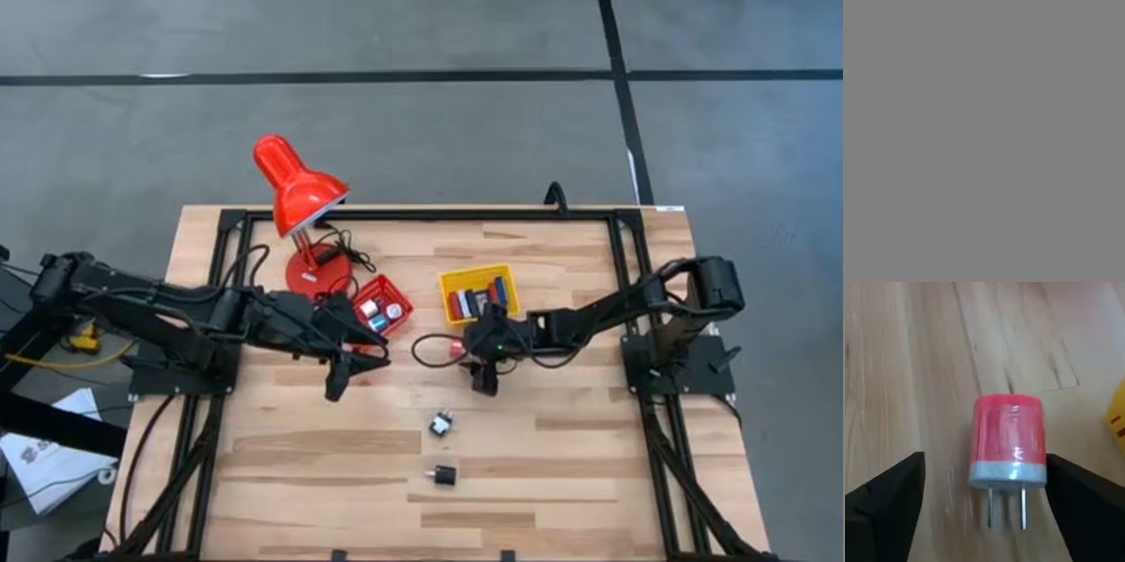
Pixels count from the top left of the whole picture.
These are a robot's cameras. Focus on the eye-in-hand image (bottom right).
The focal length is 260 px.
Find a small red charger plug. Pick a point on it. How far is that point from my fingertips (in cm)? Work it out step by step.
Where the fingertips would meet: at (985, 463), depth ≈ 10.9 cm
Small red charger plug: at (1008, 446), depth ≈ 9.6 cm
Ahead = object depth − fingertip depth = 9.6 − 10.9 = -1.3 cm
Right of the fingertips ≈ 0.7 cm
Down from the fingertips ≈ -0.9 cm
Distance = √(ahead² + right² + down²) = √((-1.3)² + 0.7² + (-0.9)²) = 1.7 cm
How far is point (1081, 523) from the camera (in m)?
0.08
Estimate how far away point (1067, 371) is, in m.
0.14
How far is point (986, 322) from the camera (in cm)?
15.1
